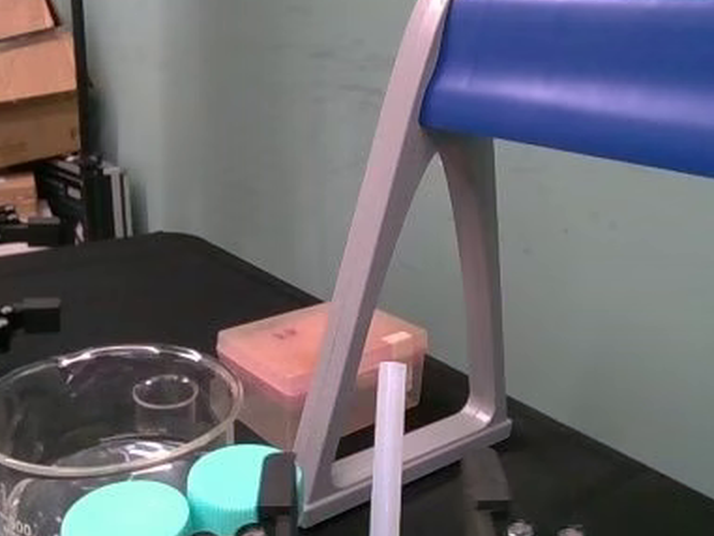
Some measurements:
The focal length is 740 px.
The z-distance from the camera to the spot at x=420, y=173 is 365 mm.
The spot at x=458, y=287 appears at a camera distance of 937 mm.
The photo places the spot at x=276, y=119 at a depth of 1212 mm.
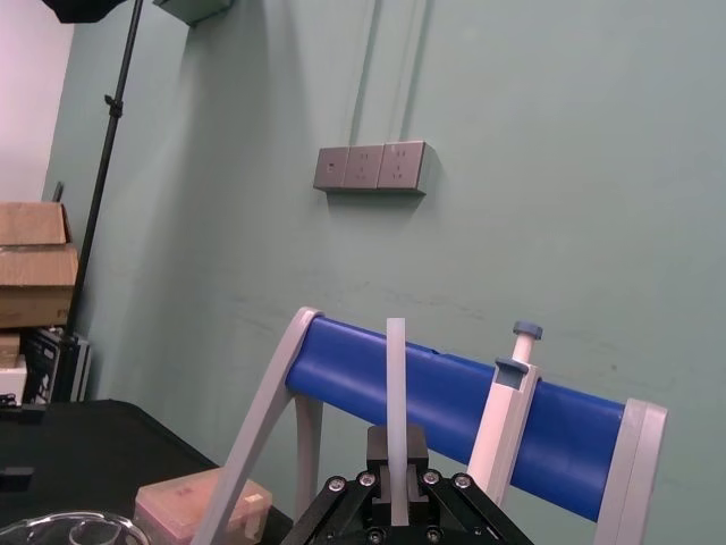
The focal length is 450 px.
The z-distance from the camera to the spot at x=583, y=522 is 587 mm.
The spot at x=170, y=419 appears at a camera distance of 1253 mm.
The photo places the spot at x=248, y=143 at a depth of 1187 mm.
